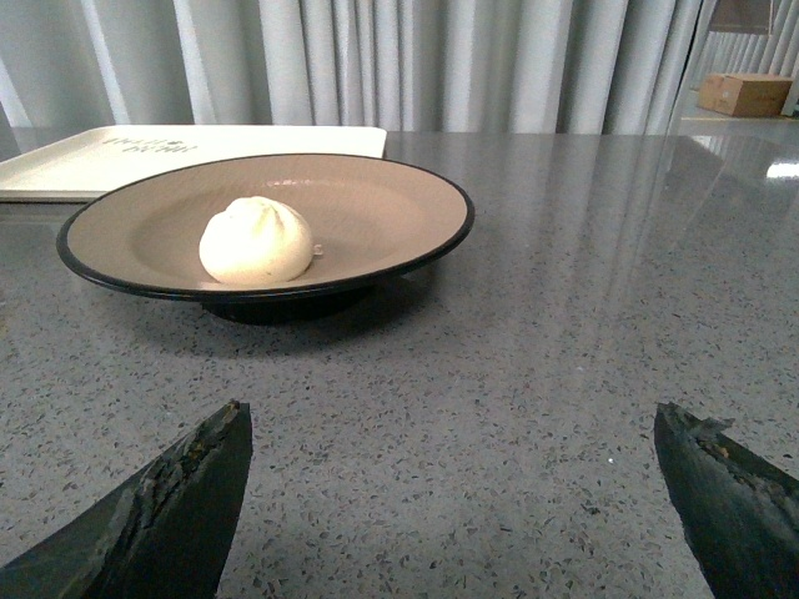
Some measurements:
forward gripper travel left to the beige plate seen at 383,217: 232 mm.
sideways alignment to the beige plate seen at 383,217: 19 mm to the left.
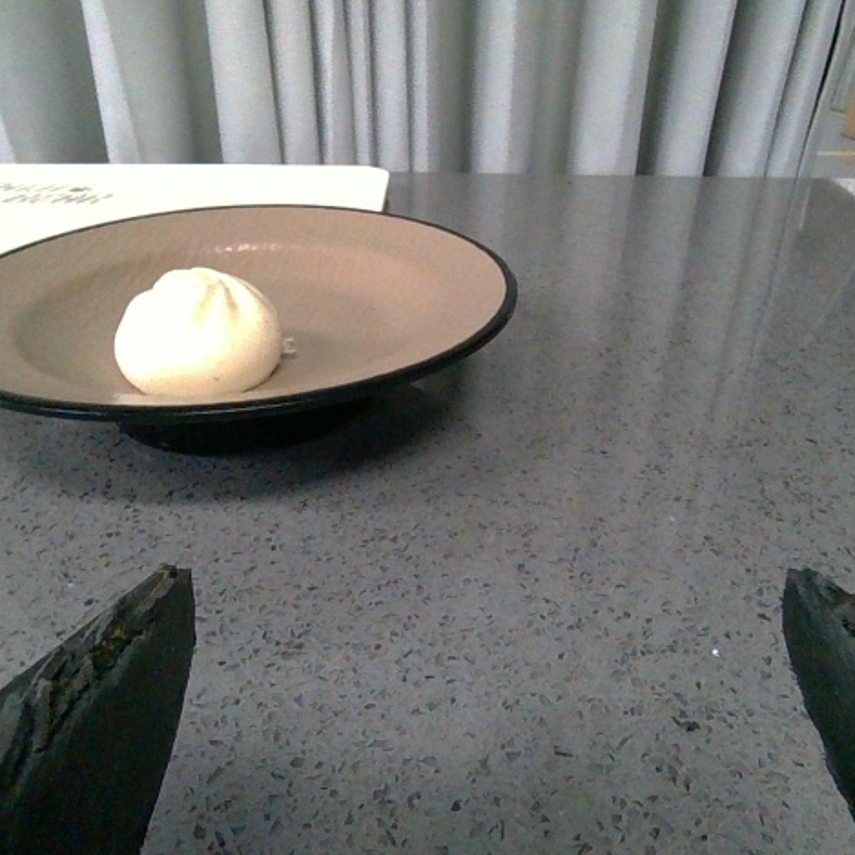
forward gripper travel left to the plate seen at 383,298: 233 mm.
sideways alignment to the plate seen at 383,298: 21 mm to the left.
